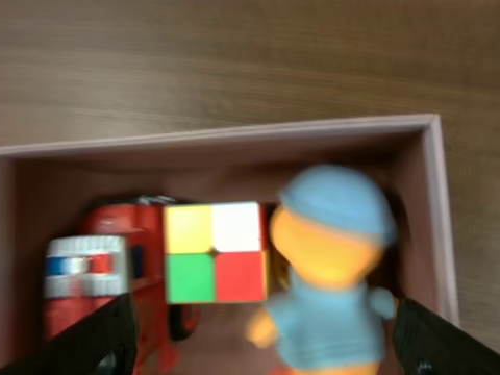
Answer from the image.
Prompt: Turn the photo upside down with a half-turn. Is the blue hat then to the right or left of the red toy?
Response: Left.

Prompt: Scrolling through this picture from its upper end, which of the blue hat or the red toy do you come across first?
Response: The blue hat.

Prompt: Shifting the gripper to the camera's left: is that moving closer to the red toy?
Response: Yes.

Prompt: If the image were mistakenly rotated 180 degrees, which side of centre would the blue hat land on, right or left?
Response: Left.

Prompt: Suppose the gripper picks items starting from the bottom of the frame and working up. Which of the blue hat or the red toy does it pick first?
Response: The red toy.

